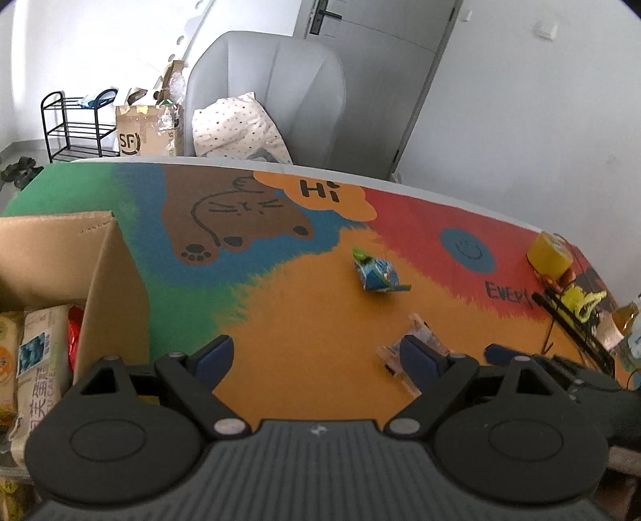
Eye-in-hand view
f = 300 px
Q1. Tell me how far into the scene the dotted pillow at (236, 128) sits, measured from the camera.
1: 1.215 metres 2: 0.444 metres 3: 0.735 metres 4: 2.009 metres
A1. 3

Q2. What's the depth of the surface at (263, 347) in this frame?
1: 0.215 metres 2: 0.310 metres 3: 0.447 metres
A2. 1

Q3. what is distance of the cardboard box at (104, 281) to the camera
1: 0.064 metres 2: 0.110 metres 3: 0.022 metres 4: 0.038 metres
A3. 2

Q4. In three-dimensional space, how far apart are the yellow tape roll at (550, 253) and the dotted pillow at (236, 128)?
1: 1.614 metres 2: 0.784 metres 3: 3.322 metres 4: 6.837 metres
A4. 2

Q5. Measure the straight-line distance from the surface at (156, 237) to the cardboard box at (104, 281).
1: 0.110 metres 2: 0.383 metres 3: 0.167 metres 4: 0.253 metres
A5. 3

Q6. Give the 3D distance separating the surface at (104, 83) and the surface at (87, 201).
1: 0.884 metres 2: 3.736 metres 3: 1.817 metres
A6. 3

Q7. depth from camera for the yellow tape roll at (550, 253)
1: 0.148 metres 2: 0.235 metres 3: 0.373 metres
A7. 3

